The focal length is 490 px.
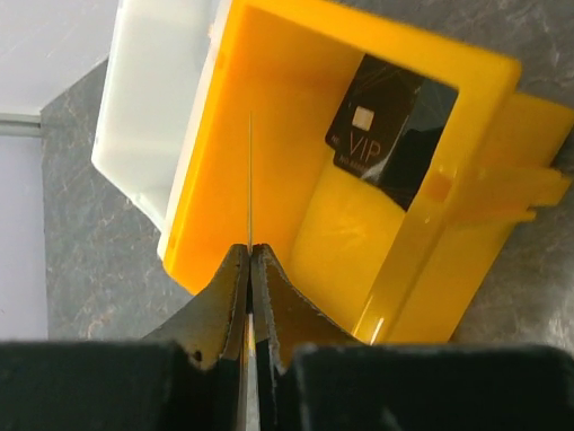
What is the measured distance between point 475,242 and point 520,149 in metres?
0.037

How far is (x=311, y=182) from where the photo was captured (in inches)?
10.09

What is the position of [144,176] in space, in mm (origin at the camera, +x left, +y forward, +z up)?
(99, 333, 27)

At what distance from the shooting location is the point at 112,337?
0.504 m

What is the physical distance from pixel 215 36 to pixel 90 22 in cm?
27.0

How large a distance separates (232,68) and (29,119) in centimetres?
65.8

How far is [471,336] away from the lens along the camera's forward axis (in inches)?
8.23

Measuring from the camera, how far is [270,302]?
96 mm

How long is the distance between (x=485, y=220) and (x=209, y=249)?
0.446 ft

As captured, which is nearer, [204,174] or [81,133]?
[204,174]

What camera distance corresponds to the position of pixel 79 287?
580mm

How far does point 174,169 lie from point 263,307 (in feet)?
0.867

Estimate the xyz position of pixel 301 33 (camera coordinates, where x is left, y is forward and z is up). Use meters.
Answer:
(-0.006, 0.201, 0.076)

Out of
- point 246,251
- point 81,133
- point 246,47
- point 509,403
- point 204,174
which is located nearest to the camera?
point 509,403

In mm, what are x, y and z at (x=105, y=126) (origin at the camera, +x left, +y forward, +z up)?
(115, 299, 56)

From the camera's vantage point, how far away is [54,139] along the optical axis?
25.02 inches

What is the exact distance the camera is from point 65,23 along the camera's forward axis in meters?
0.410

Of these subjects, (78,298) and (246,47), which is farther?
(78,298)

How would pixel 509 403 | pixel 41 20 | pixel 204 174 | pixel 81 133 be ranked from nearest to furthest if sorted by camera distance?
1. pixel 509 403
2. pixel 204 174
3. pixel 41 20
4. pixel 81 133

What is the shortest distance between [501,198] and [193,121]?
0.133 metres

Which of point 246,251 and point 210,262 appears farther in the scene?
point 210,262

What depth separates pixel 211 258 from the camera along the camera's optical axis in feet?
0.797

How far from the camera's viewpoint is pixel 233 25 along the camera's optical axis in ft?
0.622
